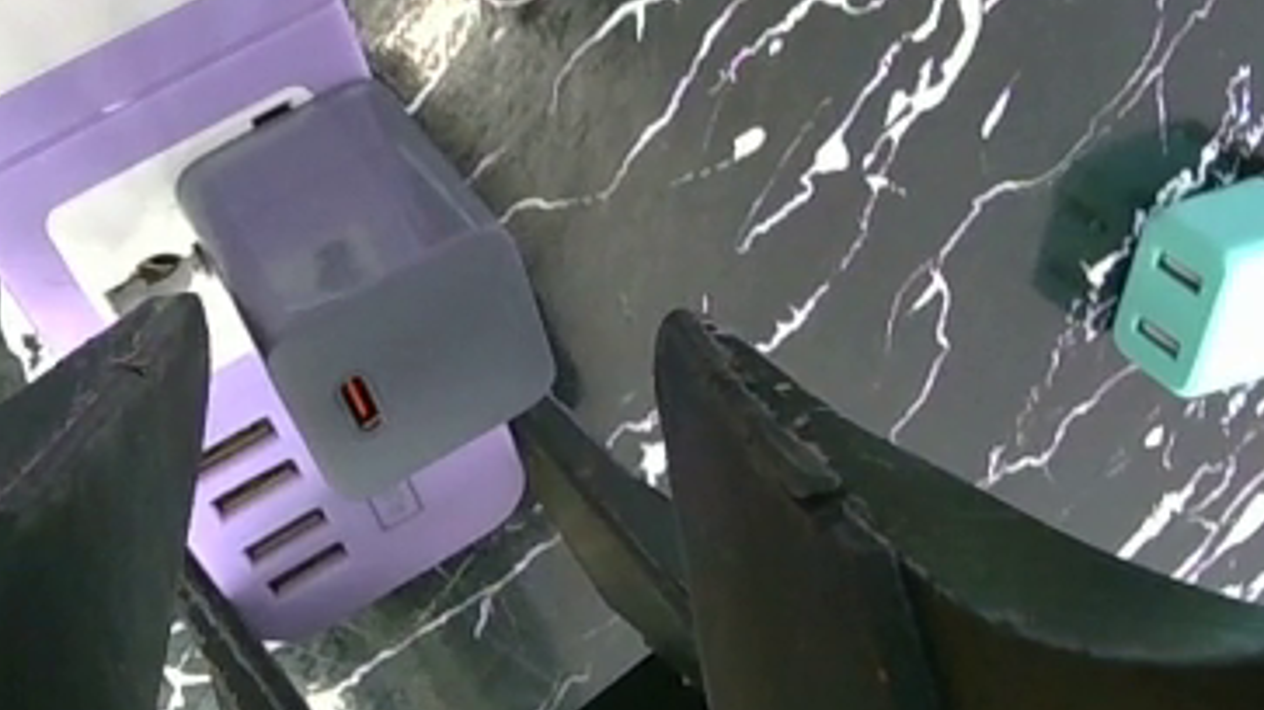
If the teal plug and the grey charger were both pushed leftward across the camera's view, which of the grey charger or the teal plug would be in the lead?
the grey charger
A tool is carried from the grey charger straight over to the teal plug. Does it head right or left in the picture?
right
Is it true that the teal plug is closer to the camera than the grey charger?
no
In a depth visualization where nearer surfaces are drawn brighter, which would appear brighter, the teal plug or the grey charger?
the grey charger
